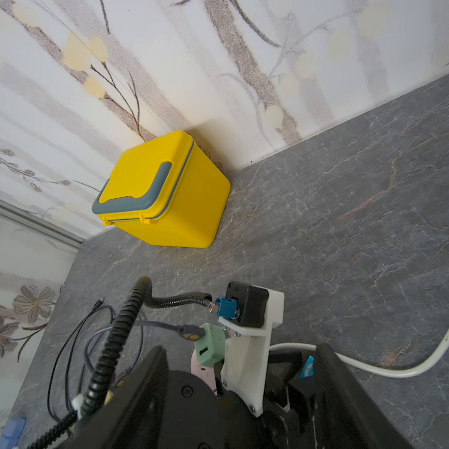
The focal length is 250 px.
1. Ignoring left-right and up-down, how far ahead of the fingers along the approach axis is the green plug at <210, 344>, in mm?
Looks like 142 mm.
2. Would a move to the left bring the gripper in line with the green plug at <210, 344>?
Yes.
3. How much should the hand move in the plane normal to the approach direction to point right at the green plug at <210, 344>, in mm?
It's 31 mm left and 169 mm down in the gripper's frame.
